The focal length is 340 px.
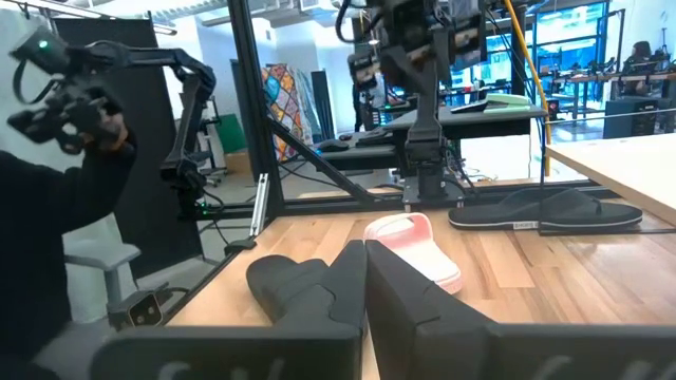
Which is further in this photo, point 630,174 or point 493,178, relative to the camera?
point 493,178

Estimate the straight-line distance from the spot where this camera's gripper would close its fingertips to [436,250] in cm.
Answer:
40.1

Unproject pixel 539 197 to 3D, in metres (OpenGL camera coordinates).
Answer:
(0.405, -0.012, -0.676)

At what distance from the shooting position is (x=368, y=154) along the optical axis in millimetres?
1127

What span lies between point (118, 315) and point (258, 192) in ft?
1.333

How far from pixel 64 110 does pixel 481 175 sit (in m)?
0.849

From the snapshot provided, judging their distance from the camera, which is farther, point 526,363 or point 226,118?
point 226,118

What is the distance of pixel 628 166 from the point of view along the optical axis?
1.188 feet

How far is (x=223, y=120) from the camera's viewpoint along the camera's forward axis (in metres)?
4.569

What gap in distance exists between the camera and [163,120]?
2.175 metres

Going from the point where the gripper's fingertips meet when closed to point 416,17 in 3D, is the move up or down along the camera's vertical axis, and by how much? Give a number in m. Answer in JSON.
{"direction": "up", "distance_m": 0.248}

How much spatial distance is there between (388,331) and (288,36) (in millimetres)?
4887

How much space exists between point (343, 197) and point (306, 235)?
17.8cm

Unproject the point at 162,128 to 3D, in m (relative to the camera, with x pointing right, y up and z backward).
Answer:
(-1.098, 0.405, -2.177)

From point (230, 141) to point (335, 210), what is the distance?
164.28 inches

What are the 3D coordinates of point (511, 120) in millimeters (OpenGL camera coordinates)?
(484, 194, -933)

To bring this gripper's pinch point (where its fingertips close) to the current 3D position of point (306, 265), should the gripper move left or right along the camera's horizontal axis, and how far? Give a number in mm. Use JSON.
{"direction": "left", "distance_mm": 46}

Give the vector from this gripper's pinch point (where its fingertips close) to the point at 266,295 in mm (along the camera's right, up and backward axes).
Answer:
(-93, -106, -306)

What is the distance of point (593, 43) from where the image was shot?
3.848 m

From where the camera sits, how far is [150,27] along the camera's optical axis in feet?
6.525

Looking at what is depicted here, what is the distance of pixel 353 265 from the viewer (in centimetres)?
8.4

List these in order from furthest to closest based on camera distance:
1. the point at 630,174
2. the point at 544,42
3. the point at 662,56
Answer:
1. the point at 544,42
2. the point at 662,56
3. the point at 630,174

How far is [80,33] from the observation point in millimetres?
1686

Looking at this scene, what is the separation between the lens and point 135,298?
42.8 centimetres

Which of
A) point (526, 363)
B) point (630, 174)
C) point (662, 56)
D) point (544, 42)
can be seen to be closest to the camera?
point (526, 363)

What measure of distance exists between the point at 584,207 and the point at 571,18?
4493mm

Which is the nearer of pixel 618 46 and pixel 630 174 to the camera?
pixel 630 174
